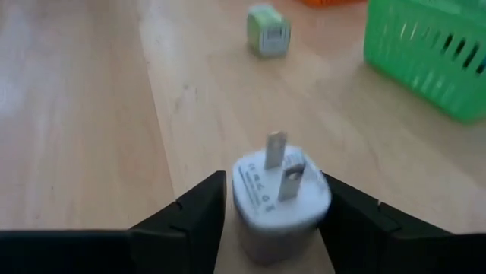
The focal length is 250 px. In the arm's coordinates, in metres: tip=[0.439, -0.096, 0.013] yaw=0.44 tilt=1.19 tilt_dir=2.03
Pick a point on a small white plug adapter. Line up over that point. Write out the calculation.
Small white plug adapter: at (280, 199)
Where the gripper would land: (267, 197)
Error right in the image ~ 0.001 m
Error up in the image ~ -0.025 m
Image right, in the arm's axes = (cos(yaw), sin(yaw)) = (cos(0.44), sin(0.44)) = (0.905, 0.426)
Image up, in the arm's axes = (-sin(yaw), cos(yaw)) = (-0.426, 0.905)
Move = error right * image right + error up * image up = 0.001 * (0.905, 0.426) + (-0.025) * (-0.426, 0.905) = (0.012, -0.022) m
Target = tip + move = (0.439, -0.096) + (0.012, -0.022) = (0.451, -0.118) m
Distance to move = sqrt(0.012**2 + (-0.022)**2) = 0.025 m
Lined up to begin with (within 0.02 m)? 0.025 >= 0.02, so no
